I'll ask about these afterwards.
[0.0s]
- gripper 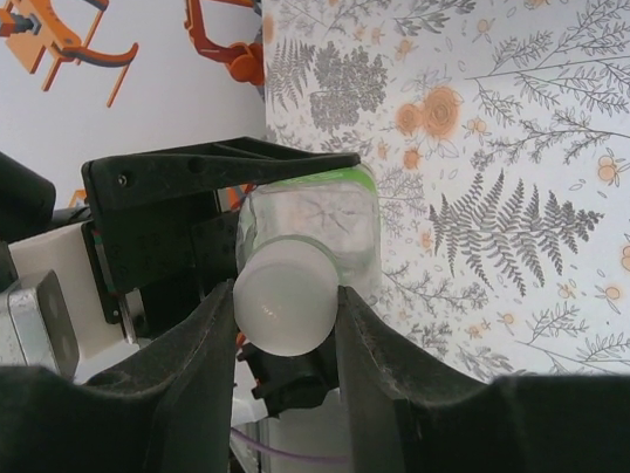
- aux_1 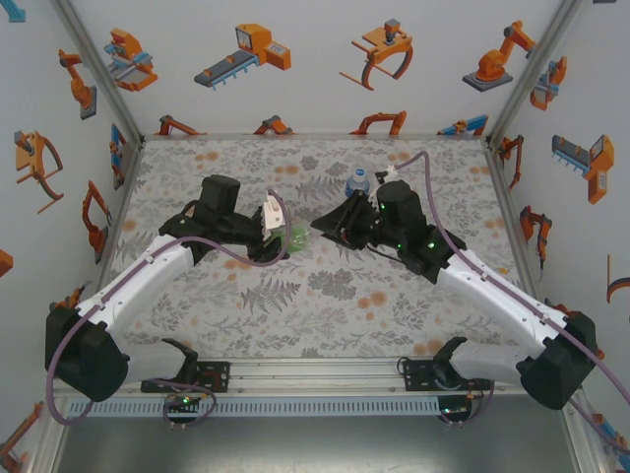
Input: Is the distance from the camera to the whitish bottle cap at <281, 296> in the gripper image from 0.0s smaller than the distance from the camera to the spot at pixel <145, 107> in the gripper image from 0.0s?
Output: yes
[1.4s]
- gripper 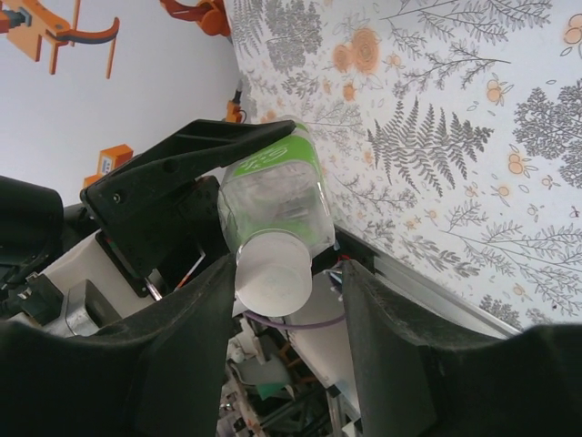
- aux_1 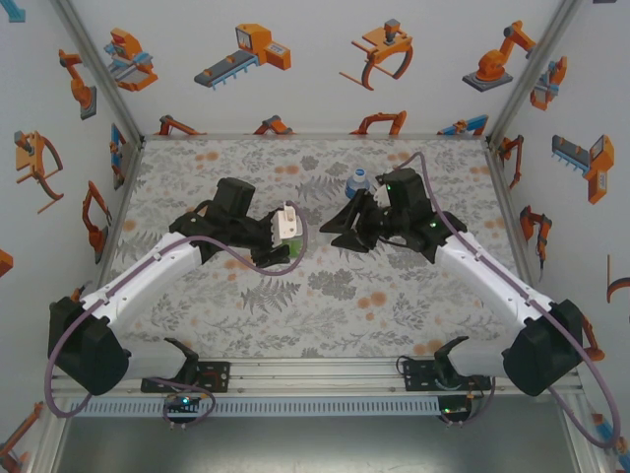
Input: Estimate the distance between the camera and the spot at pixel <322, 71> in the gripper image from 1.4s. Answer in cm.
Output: approximately 45.5cm
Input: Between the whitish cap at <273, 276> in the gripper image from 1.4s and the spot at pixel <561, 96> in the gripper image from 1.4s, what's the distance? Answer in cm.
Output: approximately 23.5cm
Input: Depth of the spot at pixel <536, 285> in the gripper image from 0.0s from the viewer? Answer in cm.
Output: approximately 36.2cm
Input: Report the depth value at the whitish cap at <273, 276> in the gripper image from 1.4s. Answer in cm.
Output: approximately 14.1cm
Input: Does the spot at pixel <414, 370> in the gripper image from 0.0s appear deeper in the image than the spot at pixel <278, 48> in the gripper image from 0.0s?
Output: no
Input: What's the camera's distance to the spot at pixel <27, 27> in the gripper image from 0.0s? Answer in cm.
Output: approximately 58.6cm
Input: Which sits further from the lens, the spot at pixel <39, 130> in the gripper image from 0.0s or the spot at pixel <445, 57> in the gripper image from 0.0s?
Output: the spot at pixel <39, 130> in the gripper image from 0.0s
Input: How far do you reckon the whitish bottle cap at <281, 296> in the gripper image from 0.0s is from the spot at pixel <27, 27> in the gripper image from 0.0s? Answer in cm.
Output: approximately 65.5cm
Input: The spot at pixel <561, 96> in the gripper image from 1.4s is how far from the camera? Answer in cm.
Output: approximately 23.7cm
